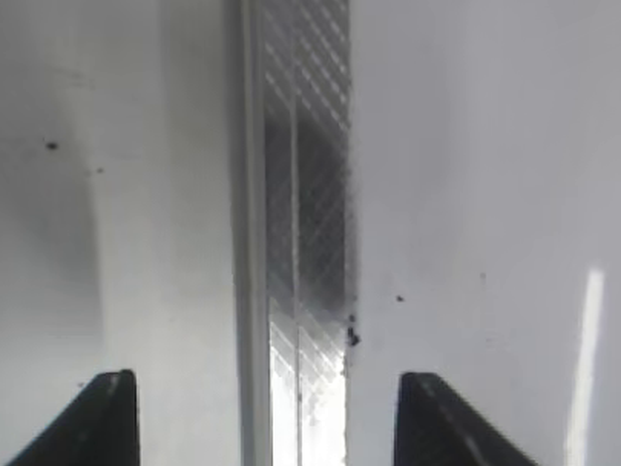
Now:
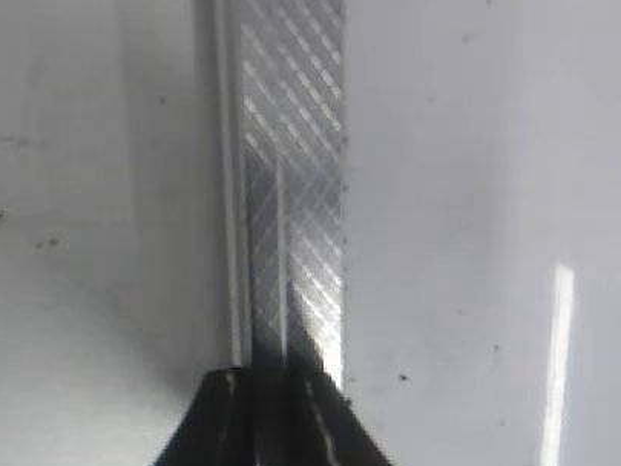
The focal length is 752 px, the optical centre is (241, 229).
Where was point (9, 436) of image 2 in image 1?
[59, 339]
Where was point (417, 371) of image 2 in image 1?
[413, 291]
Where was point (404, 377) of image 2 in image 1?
[400, 299]
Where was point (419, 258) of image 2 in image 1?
[414, 191]
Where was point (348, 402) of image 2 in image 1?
[351, 319]
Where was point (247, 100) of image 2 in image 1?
[266, 45]
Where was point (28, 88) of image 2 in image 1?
[81, 35]
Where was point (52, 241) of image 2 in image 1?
[99, 169]
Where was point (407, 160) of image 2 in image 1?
[403, 103]
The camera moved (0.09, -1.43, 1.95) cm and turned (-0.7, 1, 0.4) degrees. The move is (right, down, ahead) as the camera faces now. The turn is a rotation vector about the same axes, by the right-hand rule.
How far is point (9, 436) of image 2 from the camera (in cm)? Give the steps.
Same point in image 1: (59, 339)
Lens distortion: small
Without the rotation = (59, 339) rotated by (0.7, -1, -0.4) degrees = (46, 331)
Disparity in y = 331 − 436 = -105 px
Pixels from centre = 331 − 229 = 102 px
Depth = (focal length × move down − pixels from centre × move ahead) / disparity = (752 × (-1.43) − 102 × 1.95) / (-105) = (-1075.36 − 198.9) / (-105) = -1274.26 / (-105) = 12.1 cm
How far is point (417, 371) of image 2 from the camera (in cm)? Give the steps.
Same point in image 1: (413, 291)
Lens distortion: small
Without the rotation = (413, 291) rotated by (0.7, -1, -0.4) degrees = (399, 280)
Disparity in y = 280 − 371 = -91 px
Pixels from centre = 280 − 229 = 51 px
Depth = (focal length × move down − pixels from centre × move ahead) / disparity = (752 × (-1.43) − 51 × 1.95) / (-91) = (-1075.36 − 99.45) / (-91) = -1174.81 / (-91) = 12.9 cm
